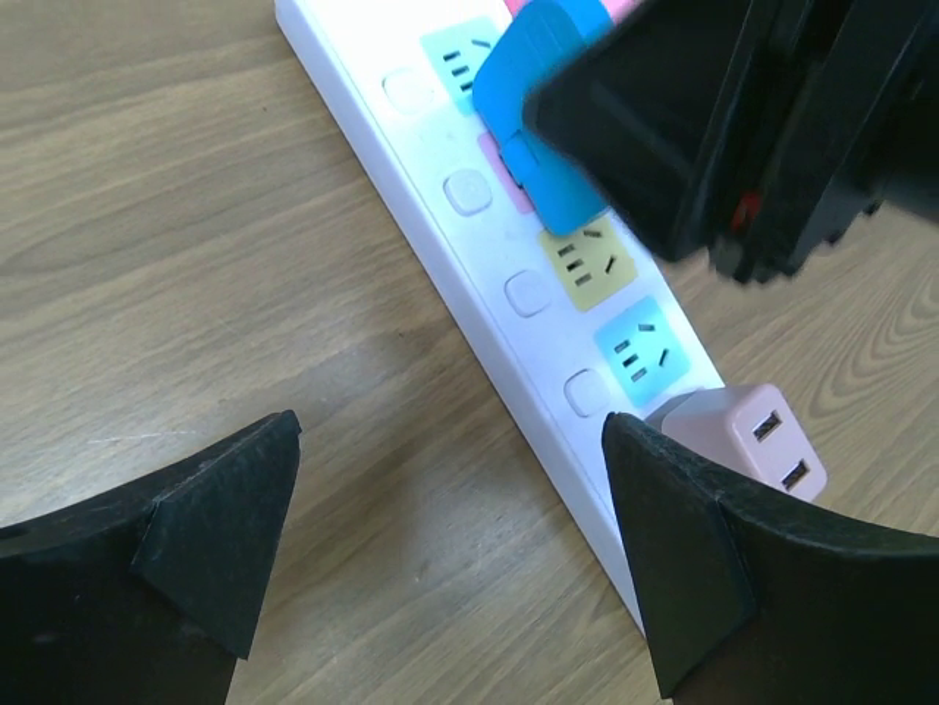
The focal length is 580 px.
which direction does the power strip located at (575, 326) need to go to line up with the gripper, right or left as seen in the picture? left
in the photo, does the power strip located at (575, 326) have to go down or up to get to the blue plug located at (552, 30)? up
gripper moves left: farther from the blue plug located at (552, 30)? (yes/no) yes
